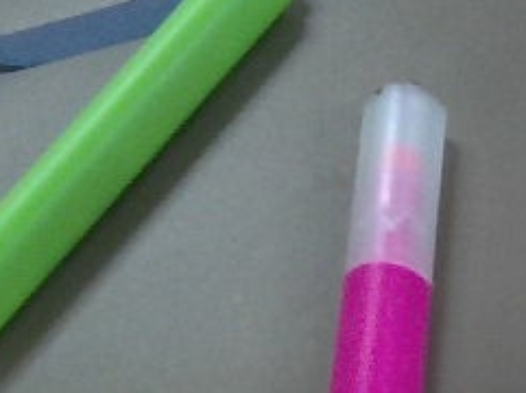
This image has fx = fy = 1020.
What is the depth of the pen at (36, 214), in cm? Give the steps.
Physical span ~ 1.5 cm
Opposite edges: (9, 190), (73, 247)
Span in the image = sqrt((73 - 9)**2 + (247 - 190)**2) = 86 px
Distance from the camera = focal length * physical span / span in the image = 1020 * 1.5 / 86 = 17.8 cm
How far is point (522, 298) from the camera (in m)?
0.18
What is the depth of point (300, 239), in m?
0.19
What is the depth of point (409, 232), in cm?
17.5
